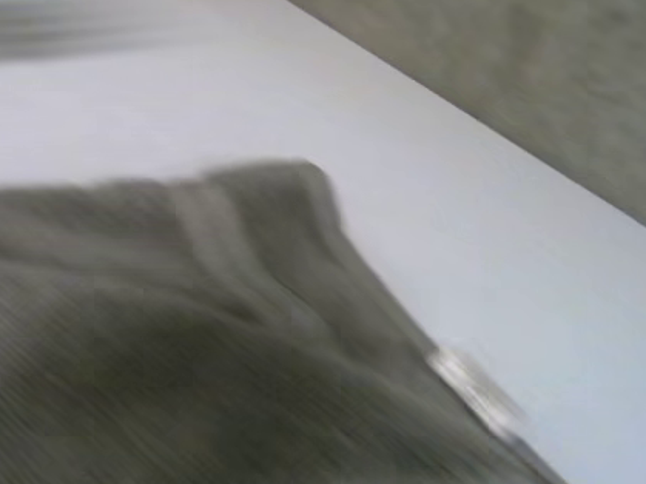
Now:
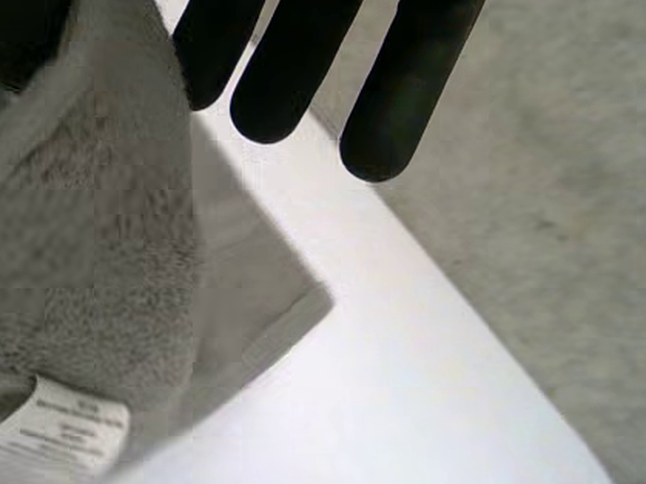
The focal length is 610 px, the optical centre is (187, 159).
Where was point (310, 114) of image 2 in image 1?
[602, 199]
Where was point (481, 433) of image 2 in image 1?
out of view
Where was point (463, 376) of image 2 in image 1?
out of view
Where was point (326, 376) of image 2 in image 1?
out of view
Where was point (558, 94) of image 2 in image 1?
out of view
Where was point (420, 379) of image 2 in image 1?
out of view
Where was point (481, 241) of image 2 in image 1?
out of view
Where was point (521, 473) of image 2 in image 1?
out of view
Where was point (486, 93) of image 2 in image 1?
out of view
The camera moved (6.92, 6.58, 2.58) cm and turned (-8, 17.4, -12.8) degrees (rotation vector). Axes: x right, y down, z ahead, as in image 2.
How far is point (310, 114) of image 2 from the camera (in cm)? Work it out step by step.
Match in image 1: (602, 199)
Lens distortion: small
With the camera's turn undone = (602, 199) rotated by (8, -17.4, 12.8) degrees = (364, 174)
Shift in y = 174 - 114 = 60 px
Pixels from centre = 174 - 159 = 15 px
Depth = (focal length * move down - pixels from centre * move ahead) / shift = (610 * 6.58 - 15 * 2.58) / 60 = (4013.8 - 38.7) / 60 = 3975.1 / 60 = 66.3 cm
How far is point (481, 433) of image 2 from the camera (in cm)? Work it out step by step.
Match in image 1: out of view, so can't triangulate
Depth by eye ~ 45.5 cm
